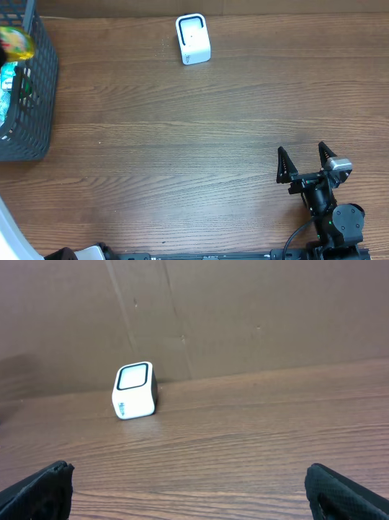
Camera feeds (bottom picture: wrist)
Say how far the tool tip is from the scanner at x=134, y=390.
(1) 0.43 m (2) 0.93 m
(1) 0.43 m
